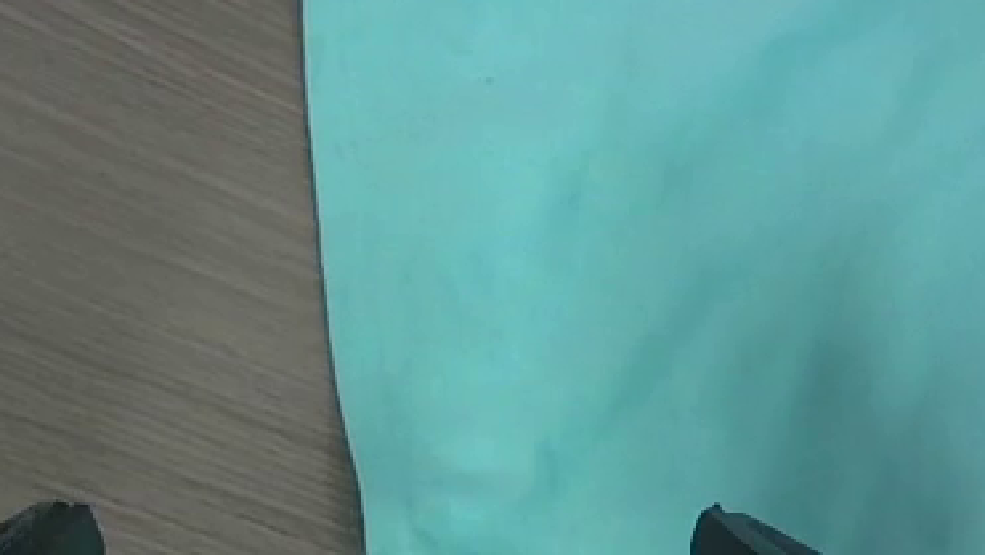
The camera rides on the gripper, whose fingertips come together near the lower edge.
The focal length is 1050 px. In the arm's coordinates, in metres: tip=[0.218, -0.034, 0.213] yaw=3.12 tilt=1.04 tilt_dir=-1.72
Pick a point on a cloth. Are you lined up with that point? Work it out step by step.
Cloth: pixel (742, 195)
Going straight down, the gripper lands at: (269, 553)
Error right in the picture ≈ 0.172 m
Error up in the picture ≈ 0.132 m
Picture right, in the arm's axes = (cos(yaw), sin(yaw)) = (cos(3.12), sin(3.12)) = (-1.000, 0.022)
Picture up, in the arm's axes = (-sin(yaw), cos(yaw)) = (-0.022, -1.000)
Move = error right × picture right + error up × picture up = 0.172 × (-1.000, 0.022) + 0.132 × (-0.022, -1.000) = (-0.175, -0.128) m
New position = tip + move = (0.218, -0.034) + (-0.175, -0.128) = (0.043, -0.162) m
Length of the move = √((-0.175)² + (-0.128)²) = 0.217 m
Lined up (within 0.02 m)? 0.217 ≥ 0.02, so no
